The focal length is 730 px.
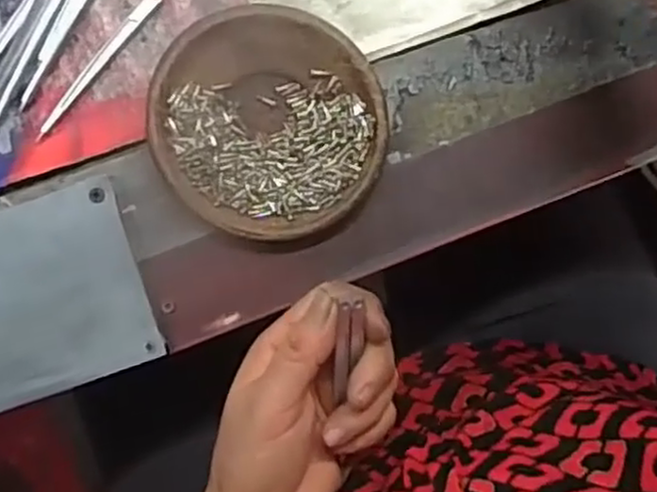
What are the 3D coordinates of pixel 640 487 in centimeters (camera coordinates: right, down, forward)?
(12.0, 9.3, 27.8)

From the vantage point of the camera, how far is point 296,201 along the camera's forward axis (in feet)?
1.209

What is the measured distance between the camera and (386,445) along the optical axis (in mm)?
404

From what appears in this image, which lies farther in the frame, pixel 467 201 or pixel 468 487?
pixel 467 201

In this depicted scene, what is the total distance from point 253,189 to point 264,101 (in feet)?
0.149

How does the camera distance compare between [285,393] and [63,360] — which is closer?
[285,393]

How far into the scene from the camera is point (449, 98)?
1.254 feet

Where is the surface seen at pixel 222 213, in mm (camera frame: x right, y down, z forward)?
(-52, -16, 364)

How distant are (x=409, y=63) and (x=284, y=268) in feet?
0.413

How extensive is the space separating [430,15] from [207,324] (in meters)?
0.199

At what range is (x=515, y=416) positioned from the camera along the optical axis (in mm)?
367

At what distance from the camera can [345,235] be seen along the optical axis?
377mm

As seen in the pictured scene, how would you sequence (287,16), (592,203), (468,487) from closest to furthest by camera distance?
(468,487), (287,16), (592,203)

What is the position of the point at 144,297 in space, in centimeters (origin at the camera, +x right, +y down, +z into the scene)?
(-9.3, 2.6, 37.2)

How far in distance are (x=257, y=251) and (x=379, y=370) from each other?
91mm

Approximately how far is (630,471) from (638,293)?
27.1cm

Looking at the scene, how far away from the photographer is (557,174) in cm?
38.6

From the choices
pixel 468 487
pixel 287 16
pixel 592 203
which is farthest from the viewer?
pixel 592 203

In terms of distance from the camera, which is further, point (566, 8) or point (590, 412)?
point (566, 8)

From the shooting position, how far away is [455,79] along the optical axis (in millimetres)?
382

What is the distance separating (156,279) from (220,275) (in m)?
0.032

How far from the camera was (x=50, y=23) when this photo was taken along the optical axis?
0.363 metres

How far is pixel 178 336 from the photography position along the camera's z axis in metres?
0.379
